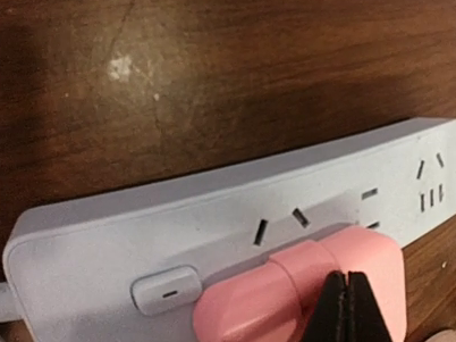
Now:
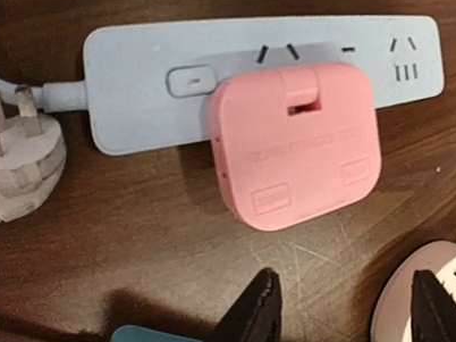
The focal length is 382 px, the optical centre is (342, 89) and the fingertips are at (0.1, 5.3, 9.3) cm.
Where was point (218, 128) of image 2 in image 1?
out of view
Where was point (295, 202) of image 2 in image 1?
out of view
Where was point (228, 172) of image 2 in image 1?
out of view
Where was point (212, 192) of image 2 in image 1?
out of view
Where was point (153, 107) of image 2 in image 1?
[116, 332]
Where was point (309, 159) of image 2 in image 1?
out of view
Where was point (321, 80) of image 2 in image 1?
[341, 266]
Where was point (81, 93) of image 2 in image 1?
[11, 304]
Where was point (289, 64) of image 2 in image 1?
[296, 237]
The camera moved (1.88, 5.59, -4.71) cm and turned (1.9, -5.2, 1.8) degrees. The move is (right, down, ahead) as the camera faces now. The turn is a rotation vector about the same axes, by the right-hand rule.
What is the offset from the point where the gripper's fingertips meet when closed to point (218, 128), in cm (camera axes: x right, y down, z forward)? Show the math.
Match in image 1: out of view, so can't triangulate
Estimated depth ≈ 12.0 cm
Right of the camera ≈ -4.1 cm
Down from the camera ≈ 1.3 cm
Offset = (right, down, depth) - fingertips = (-4.1, 1.3, 12.0) - (0.1, 5.3, 9.3) = (-4.2, -4.0, 2.7) cm
If I closed now, would that point be between the fingertips? no
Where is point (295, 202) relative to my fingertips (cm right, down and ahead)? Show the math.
Match in image 1: out of view, so can't triangulate
Estimated depth ≈ 13.3 cm
Right of the camera ≈ -1.7 cm
Down from the camera ≈ 4.1 cm
Offset = (right, down, depth) - fingertips = (-1.7, 4.1, 13.3) - (0.1, 5.3, 9.3) = (-1.8, -1.2, 4.0) cm
If I closed now, would that point be between the fingertips? no
